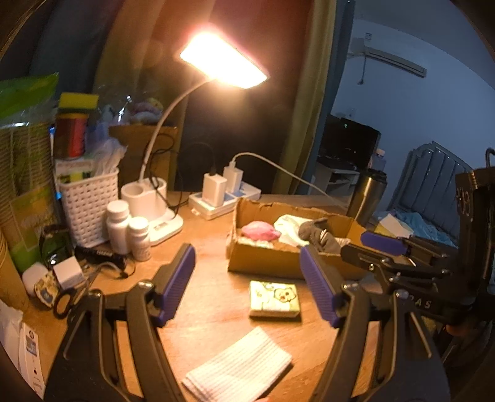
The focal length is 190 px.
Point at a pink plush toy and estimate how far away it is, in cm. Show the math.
Location: (256, 231)
Edge pixels: (242, 230), (277, 230)
Size in pixels = 277 - 242 = 35 px
Physical size: about 5.7 cm
Distance = focal length * physical size / size in pixels = 190 * 5.7 / 35 = 30.9 cm
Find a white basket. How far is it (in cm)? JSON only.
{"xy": [86, 198], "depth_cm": 19.2}
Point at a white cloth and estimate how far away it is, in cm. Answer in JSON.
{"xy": [287, 225], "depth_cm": 33.7}
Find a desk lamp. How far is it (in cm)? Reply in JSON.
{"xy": [208, 50], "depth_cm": 12.7}
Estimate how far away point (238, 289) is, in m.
0.245
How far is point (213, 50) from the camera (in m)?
0.130
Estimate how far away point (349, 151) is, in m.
1.644
